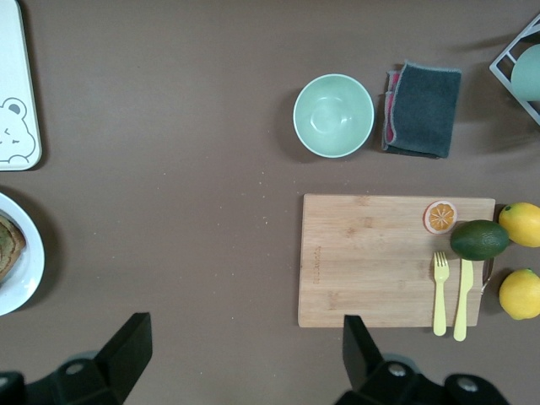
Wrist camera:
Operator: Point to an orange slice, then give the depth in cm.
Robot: [440, 216], 55 centimetres
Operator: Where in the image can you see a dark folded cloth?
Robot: [422, 109]
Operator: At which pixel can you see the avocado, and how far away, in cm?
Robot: [480, 240], 51 centimetres
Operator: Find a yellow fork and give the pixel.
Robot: [440, 291]
